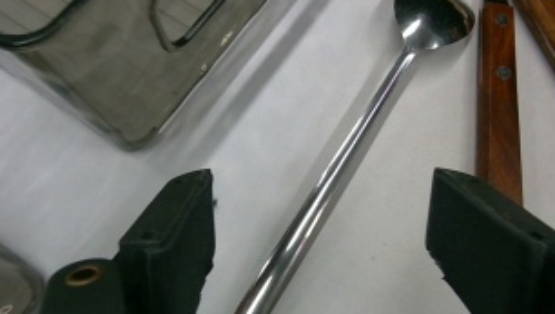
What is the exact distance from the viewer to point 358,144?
0.537ft

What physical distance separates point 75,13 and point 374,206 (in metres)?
0.118

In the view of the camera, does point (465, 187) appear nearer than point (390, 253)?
Yes

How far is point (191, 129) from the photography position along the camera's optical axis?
0.545ft

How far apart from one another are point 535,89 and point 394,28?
68 mm

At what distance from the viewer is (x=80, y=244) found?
0.151 meters

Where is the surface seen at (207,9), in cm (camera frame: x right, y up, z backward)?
(-2.5, 5.4, -14.7)

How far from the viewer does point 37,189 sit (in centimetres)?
15.8

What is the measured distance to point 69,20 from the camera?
9.3 cm

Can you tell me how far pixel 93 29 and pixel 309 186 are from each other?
0.093 m

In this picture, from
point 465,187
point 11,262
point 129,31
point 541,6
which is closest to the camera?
point 465,187

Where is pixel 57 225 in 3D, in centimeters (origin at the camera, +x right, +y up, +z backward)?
(-8.5, -2.7, -15.4)

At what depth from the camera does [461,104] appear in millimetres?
169

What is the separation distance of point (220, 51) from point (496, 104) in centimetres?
11.7

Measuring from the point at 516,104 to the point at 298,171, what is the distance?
93mm

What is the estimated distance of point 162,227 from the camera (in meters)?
0.073

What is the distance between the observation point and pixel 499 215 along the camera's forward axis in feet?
0.243

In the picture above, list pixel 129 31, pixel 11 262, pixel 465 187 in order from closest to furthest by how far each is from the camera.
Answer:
1. pixel 465 187
2. pixel 129 31
3. pixel 11 262

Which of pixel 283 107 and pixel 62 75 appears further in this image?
pixel 283 107

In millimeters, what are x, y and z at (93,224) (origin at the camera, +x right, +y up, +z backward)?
(-71, -26, -154)

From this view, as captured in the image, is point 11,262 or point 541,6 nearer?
point 11,262

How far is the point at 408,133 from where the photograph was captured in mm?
165

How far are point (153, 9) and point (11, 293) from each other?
3.97 inches
